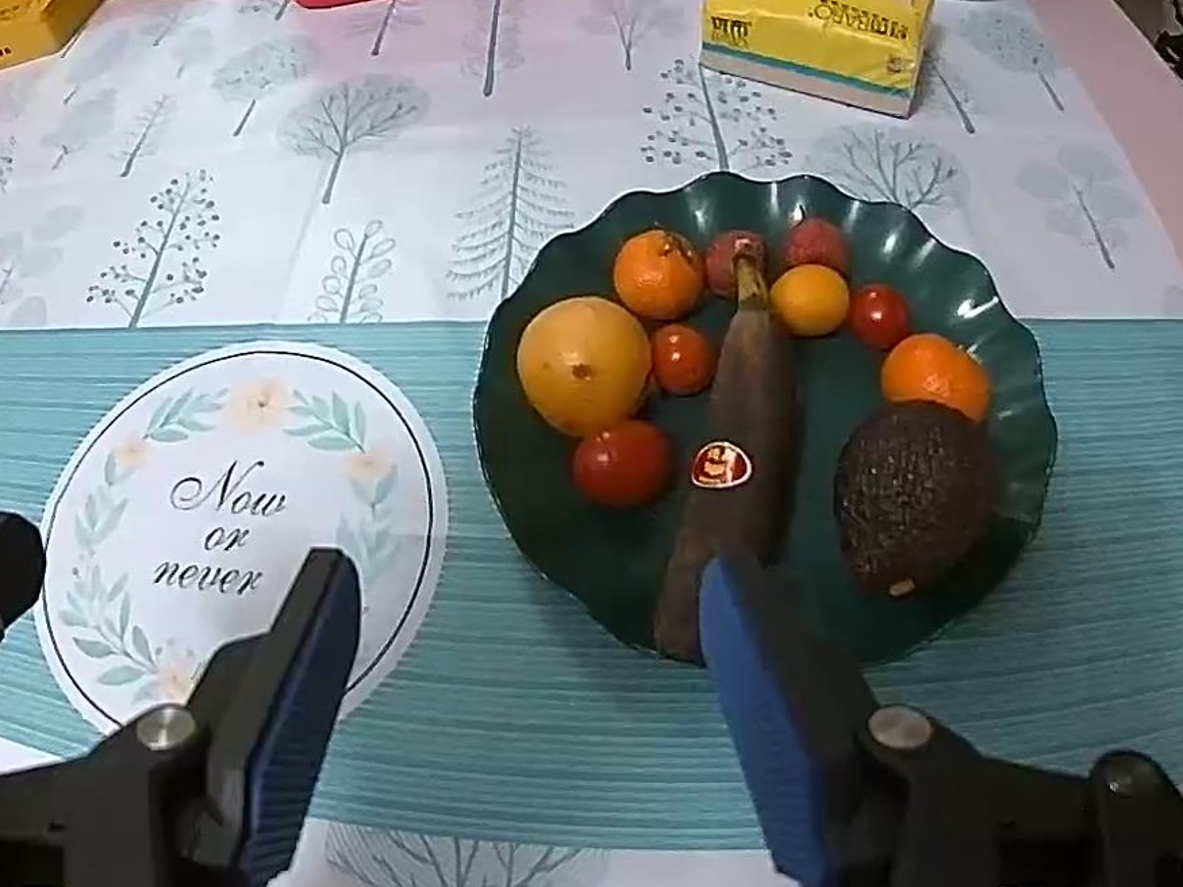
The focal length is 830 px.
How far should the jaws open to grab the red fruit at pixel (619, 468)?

3.8 centimetres

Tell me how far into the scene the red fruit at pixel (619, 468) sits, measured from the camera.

30.2 centimetres

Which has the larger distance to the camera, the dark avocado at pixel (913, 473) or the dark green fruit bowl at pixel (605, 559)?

the dark green fruit bowl

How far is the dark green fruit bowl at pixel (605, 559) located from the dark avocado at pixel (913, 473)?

11.4 centimetres

